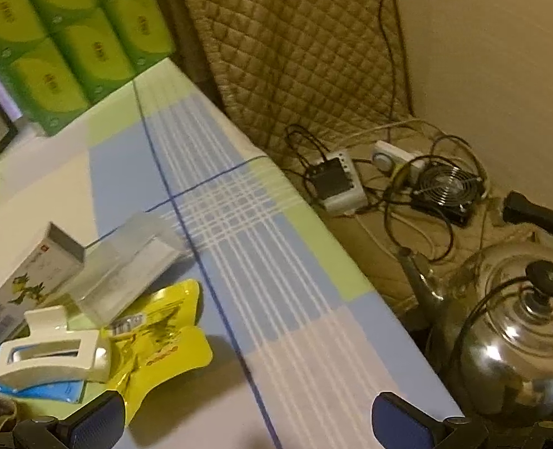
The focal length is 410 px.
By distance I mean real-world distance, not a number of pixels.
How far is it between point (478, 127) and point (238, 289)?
0.660 metres

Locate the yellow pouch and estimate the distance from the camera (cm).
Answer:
(159,347), 23.4 cm

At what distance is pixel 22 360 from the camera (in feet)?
0.807

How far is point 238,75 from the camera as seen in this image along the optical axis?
71.0cm

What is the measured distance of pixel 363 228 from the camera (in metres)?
0.711

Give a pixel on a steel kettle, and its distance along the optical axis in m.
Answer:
[522,347], 0.369 m

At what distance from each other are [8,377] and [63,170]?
0.953ft

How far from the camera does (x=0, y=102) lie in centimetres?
57.1

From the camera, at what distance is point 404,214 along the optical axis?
0.713 metres

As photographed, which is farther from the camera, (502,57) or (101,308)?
(502,57)

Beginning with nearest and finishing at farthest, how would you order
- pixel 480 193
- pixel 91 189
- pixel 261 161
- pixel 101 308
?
pixel 101 308, pixel 261 161, pixel 91 189, pixel 480 193

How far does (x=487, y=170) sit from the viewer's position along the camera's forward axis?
29.72 inches

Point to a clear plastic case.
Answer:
(126, 268)

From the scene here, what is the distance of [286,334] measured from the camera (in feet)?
0.826

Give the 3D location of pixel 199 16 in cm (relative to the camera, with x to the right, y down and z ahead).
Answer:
(-12.1, -35.5, 63.2)

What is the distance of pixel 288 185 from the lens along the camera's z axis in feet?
1.142

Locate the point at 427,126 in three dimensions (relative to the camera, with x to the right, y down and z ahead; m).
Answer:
(0.332, -0.224, 0.867)

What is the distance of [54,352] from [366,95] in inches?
30.64

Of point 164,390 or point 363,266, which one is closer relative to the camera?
point 164,390

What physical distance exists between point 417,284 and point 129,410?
0.373 m
